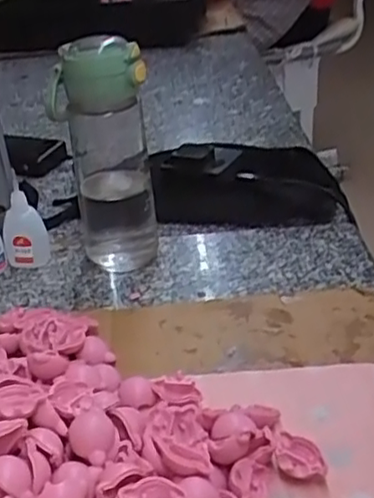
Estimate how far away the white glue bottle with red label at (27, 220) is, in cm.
66.4
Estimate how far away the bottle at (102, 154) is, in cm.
62.4
